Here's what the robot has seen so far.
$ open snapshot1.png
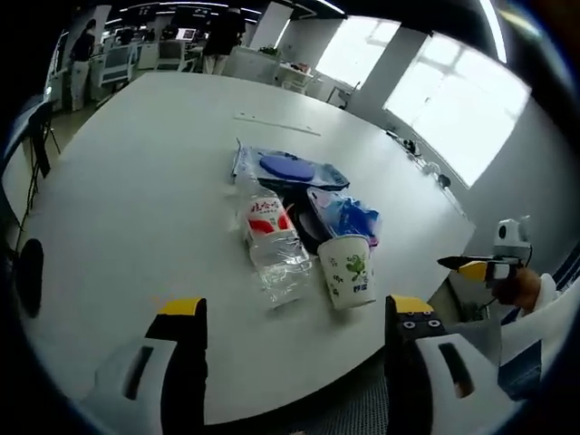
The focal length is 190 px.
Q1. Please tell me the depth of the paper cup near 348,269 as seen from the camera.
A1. Somewhere near 206 mm.

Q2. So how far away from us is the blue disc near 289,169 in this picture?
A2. Looks like 346 mm.

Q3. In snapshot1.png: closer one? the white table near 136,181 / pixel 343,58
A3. Looks like the white table near 136,181.

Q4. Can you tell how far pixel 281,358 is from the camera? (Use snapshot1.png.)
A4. Pixel 281,358 sits about 156 mm away.

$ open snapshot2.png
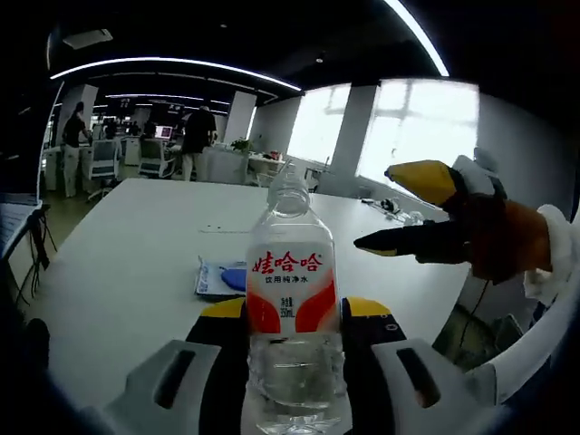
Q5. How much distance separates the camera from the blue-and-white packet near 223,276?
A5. About 352 mm from the camera.

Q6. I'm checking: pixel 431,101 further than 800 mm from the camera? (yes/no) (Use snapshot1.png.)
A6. Yes

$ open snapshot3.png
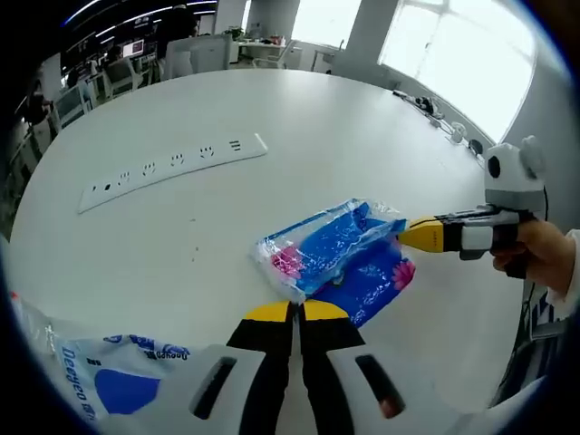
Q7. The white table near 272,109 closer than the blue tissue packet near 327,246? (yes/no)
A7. No

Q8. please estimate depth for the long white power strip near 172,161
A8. 208 mm or so.

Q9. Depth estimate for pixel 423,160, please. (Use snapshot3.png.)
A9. 361 mm from the camera.

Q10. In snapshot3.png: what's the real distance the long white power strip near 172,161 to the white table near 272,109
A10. I'd say 227 mm.

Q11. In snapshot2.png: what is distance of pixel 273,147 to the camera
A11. Around 5306 mm.

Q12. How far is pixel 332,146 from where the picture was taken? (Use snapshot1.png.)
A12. 574 mm or so.

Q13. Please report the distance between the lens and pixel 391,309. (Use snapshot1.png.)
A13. The depth is 84 mm.

